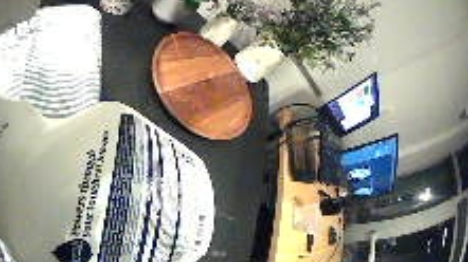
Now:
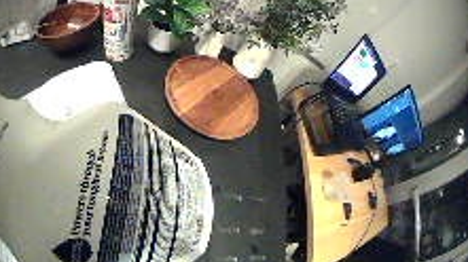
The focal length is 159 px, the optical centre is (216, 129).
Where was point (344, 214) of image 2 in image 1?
[306, 245]
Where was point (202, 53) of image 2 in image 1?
[205, 36]
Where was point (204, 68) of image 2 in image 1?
[202, 53]
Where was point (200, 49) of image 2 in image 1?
[205, 31]
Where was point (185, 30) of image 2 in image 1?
[199, 0]
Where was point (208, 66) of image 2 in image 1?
[208, 52]
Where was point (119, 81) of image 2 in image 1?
[103, 35]
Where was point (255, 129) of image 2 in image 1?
[242, 136]
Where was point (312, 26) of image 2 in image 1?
[331, 45]
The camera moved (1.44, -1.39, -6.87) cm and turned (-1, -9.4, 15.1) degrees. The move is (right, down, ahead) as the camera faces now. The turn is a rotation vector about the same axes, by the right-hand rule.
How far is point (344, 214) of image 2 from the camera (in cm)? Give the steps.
Match in image 1: (306, 245)
Lens distortion: too large to triangulate
Depth by eye ≈ 50.4 cm
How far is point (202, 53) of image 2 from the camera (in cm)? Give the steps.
Match in image 1: (205, 36)
Lens distortion: too large to triangulate
Depth by eye ≈ 45.3 cm
